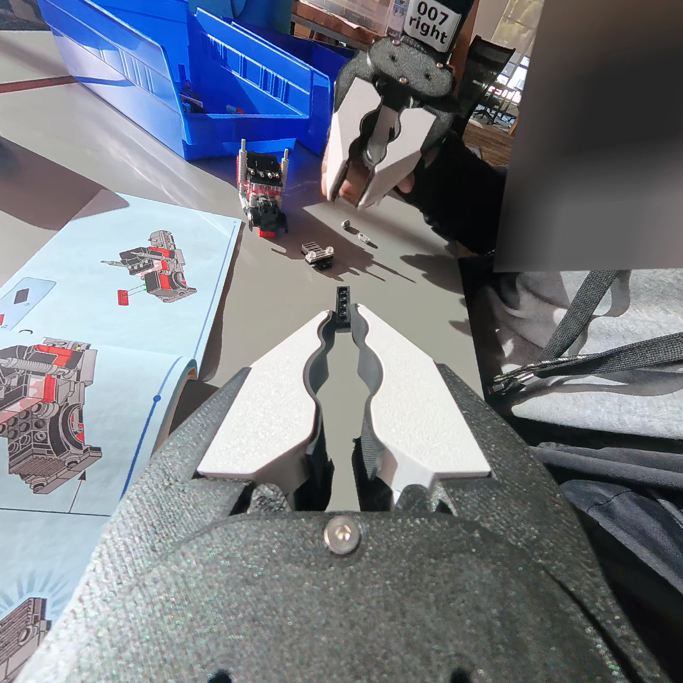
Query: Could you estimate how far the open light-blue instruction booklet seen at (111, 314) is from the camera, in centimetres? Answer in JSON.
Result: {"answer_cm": 19.1}
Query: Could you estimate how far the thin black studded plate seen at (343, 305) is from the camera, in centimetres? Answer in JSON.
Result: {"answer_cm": 15.2}
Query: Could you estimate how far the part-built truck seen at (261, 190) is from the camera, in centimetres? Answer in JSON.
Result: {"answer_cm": 28.6}
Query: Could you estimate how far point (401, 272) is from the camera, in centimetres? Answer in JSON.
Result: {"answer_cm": 32.9}
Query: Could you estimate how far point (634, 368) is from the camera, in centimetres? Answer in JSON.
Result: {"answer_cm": 19.8}
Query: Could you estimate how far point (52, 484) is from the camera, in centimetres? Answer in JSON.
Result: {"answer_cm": 11.8}
